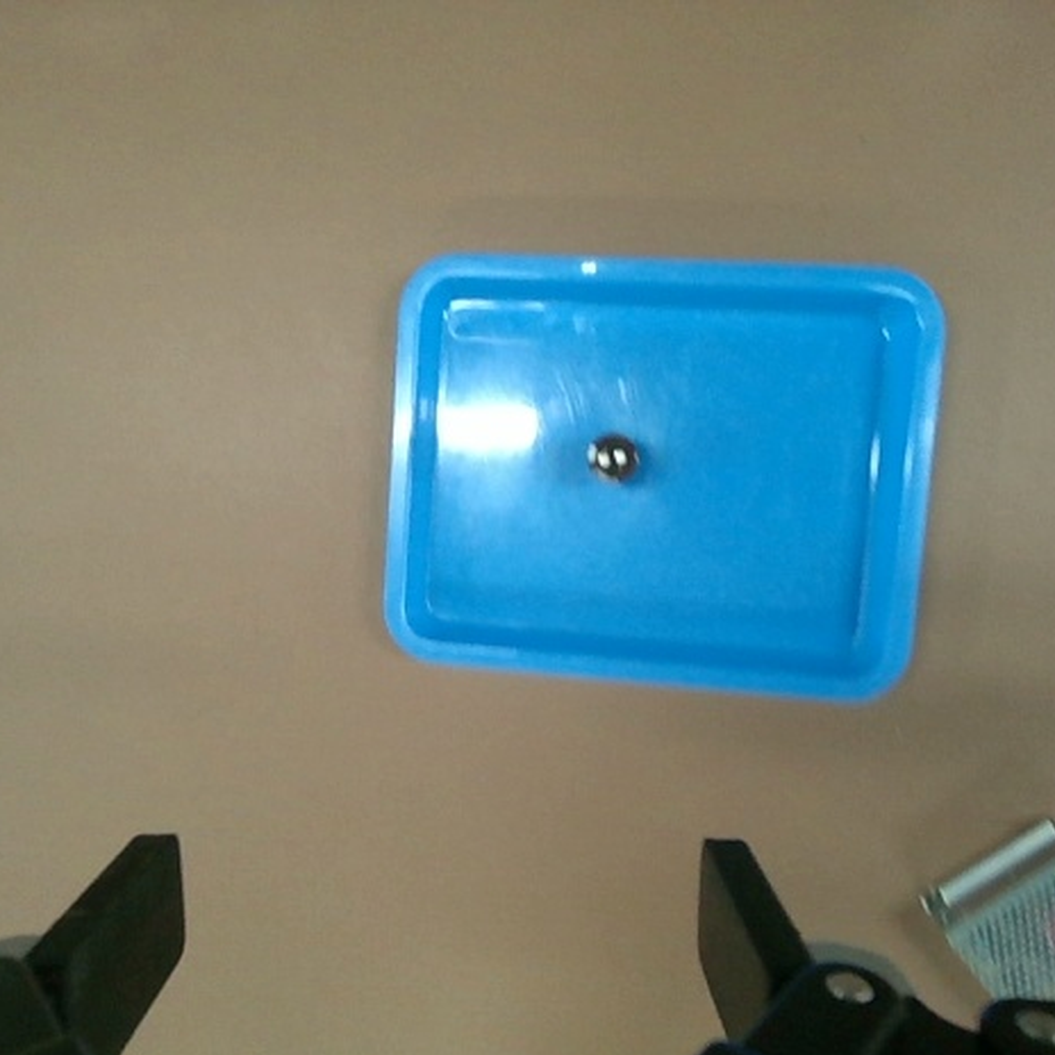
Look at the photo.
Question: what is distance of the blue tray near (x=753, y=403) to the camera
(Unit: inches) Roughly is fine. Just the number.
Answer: 22

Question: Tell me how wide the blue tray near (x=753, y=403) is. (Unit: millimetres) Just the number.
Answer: 331

